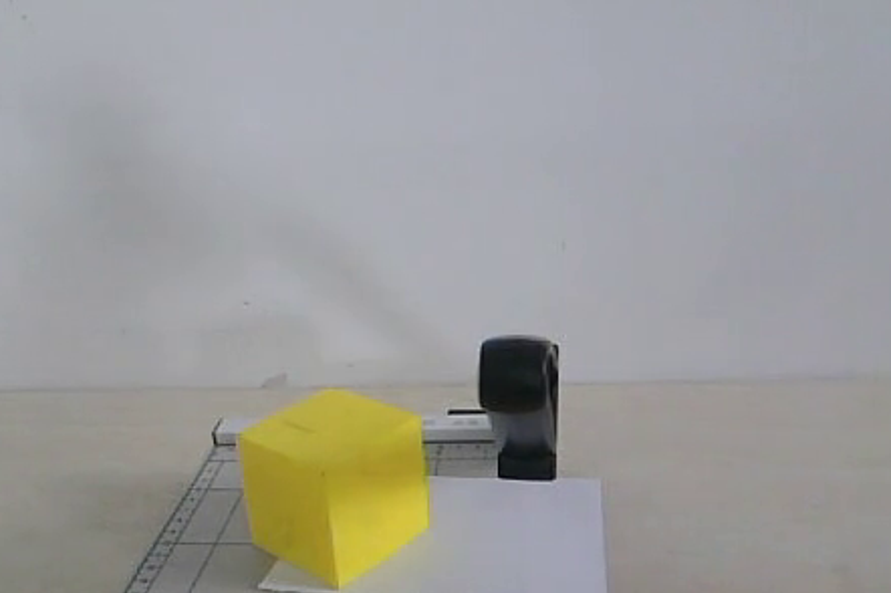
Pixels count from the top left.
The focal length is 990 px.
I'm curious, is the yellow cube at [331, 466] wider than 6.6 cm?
yes
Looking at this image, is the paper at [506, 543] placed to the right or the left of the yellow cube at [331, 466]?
right
